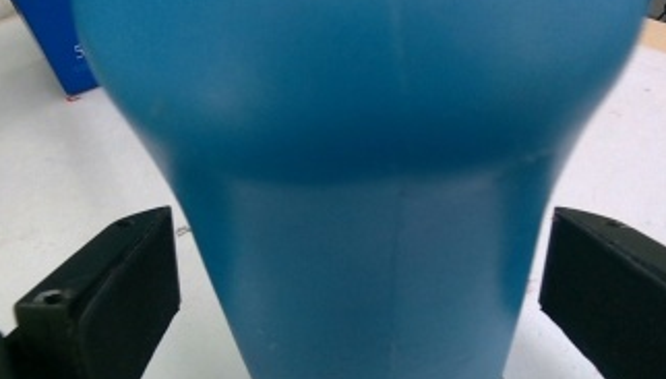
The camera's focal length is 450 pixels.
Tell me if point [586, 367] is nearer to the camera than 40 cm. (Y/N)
Y
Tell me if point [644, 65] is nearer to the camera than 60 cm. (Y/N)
Y
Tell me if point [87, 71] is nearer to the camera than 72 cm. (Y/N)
Y
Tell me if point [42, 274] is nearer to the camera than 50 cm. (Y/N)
Y
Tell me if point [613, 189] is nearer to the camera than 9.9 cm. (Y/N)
N
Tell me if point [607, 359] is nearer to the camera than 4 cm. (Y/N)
N
